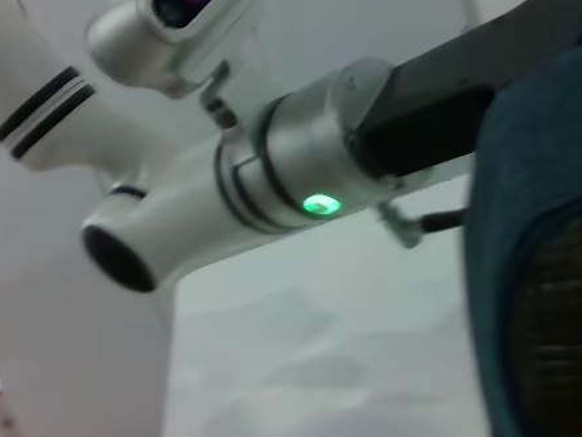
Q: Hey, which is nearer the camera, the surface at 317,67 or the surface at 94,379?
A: The surface at 317,67
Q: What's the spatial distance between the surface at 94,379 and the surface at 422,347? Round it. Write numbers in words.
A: Fifty-two inches
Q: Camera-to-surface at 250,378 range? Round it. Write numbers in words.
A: Nineteen inches
